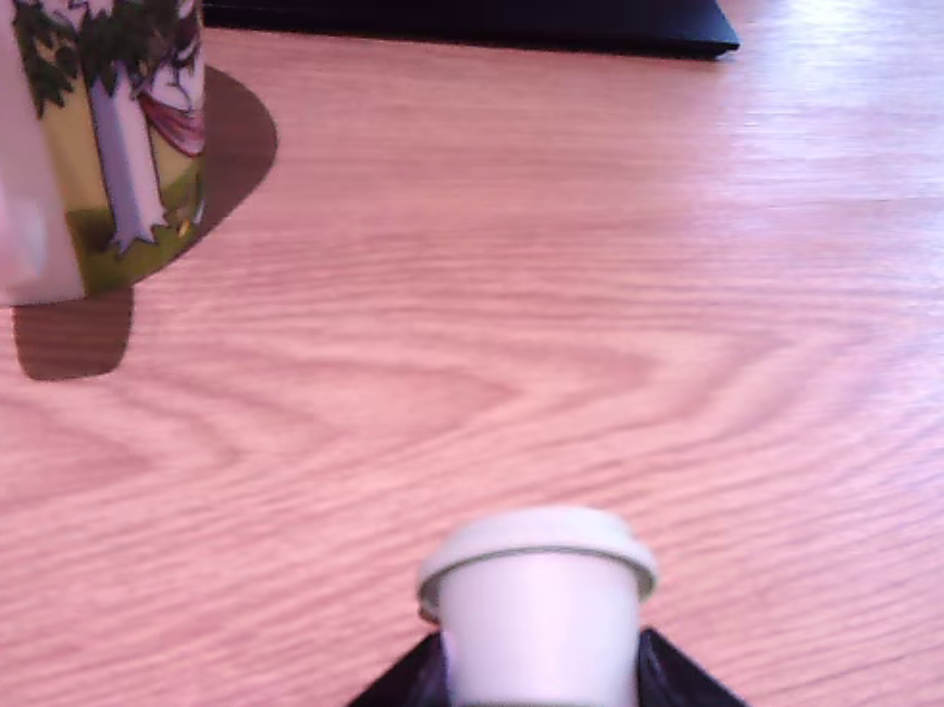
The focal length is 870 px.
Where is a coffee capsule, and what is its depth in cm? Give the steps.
Pixel: (537, 631)
Endpoints: (447, 690), (636, 666)
Span in pixels = √((636 - 447)² + (690 - 666)²) = 191 px
Real span ≈ 2.6 cm
Depth = focal length · real span / span in pixels = 870 · 2.6 / 191 = 11.8 cm
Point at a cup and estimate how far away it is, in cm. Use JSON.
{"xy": [56, 133], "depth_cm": 14.9}
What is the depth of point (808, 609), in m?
0.161
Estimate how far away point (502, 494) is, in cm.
16.7
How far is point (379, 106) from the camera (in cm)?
24.9
